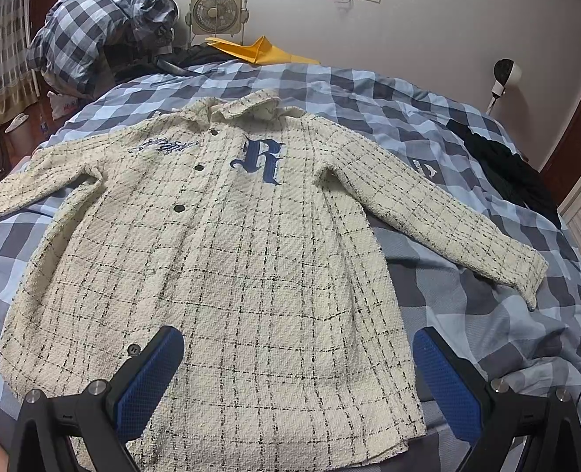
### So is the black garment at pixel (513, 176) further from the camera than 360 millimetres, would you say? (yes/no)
yes

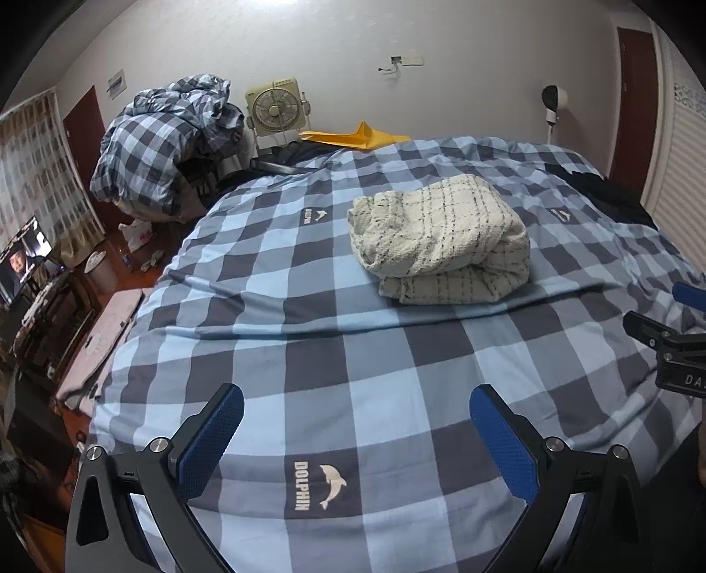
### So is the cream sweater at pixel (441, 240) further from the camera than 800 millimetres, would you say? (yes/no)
no

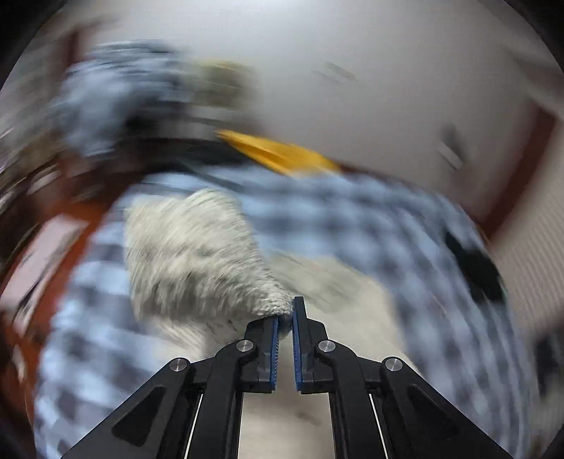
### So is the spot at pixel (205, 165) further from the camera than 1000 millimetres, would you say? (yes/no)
no

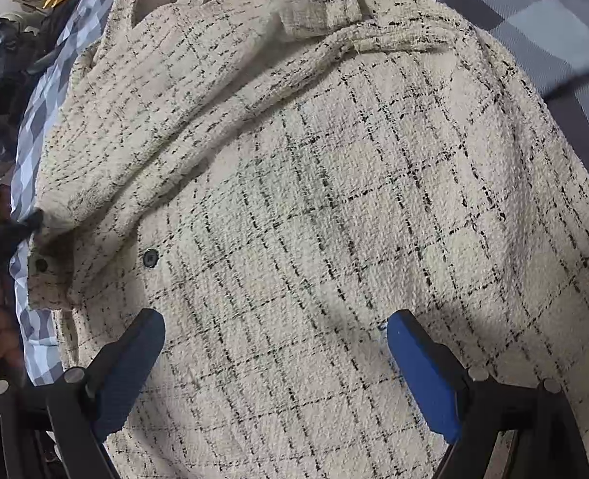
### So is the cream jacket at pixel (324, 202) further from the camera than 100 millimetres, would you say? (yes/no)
yes

